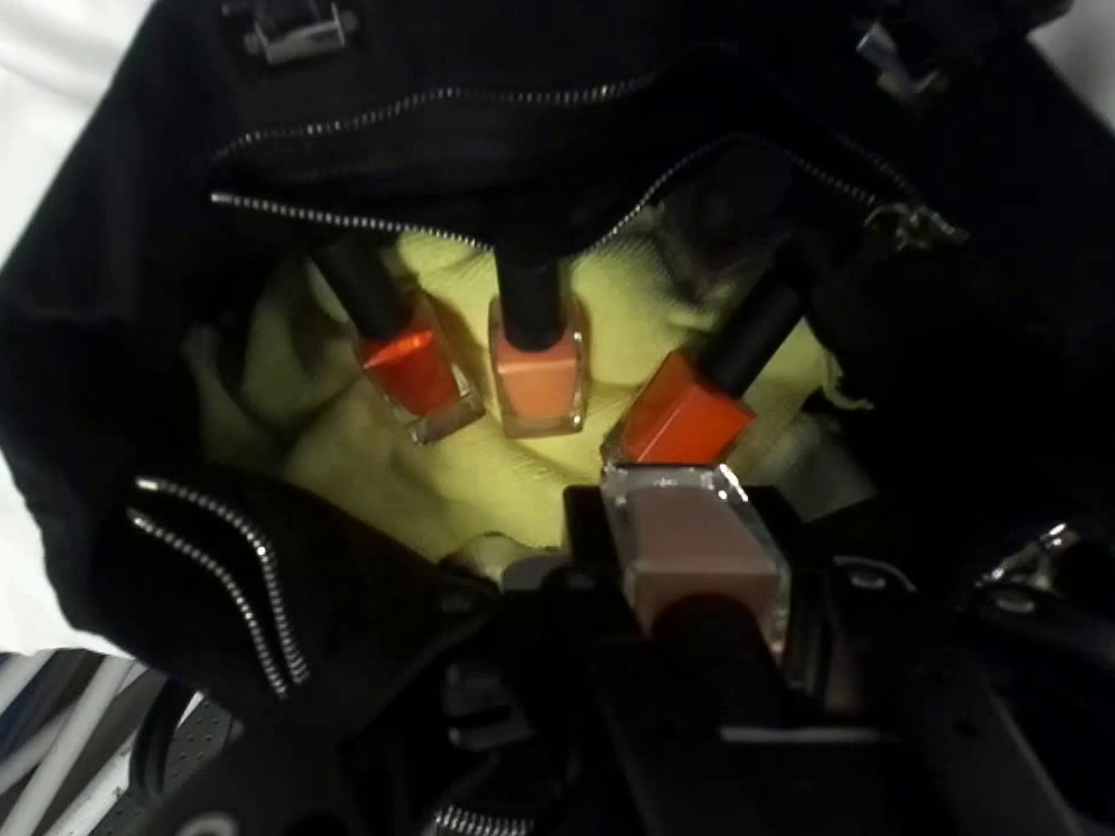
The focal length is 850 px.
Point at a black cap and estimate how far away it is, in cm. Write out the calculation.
Position in the image: (347, 262)
Endpoints: (340, 302), (388, 271)
Size in the image = sqrt((388 - 340)^2 + (302 - 271)^2) = 57 px
Physical size ≈ 1.6 cm
Distance from the camera = focal length * physical size / size in the image = 850 * 1.6 / 57 = 23.9 cm
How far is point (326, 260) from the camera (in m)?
0.231
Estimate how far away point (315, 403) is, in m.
0.282
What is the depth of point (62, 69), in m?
0.273
